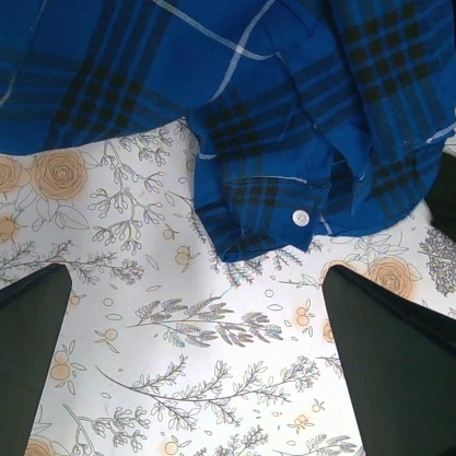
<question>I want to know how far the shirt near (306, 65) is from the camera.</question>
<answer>22.8 centimetres</answer>
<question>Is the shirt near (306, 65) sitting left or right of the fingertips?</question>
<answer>right</answer>
